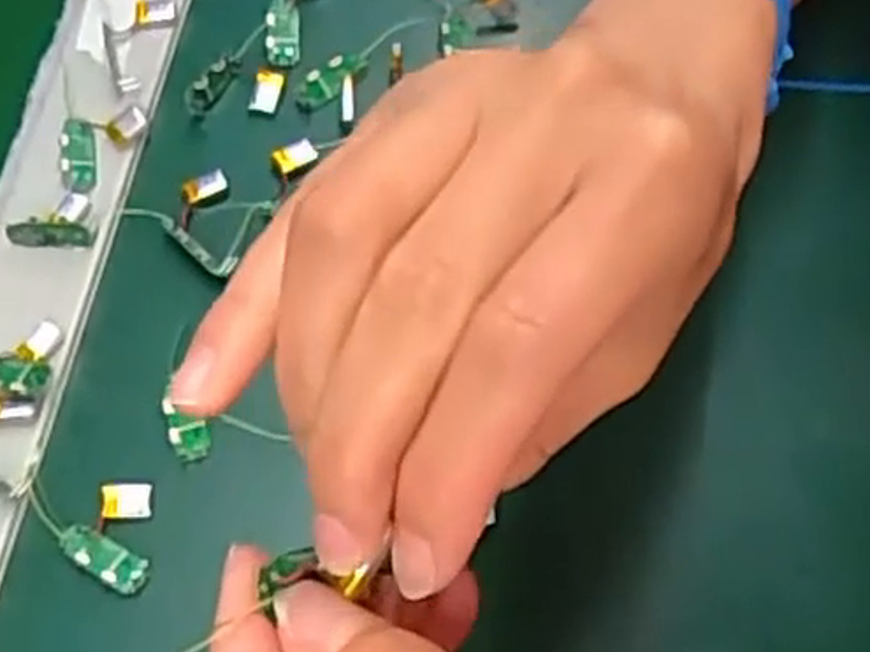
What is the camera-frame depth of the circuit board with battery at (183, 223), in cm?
39.8
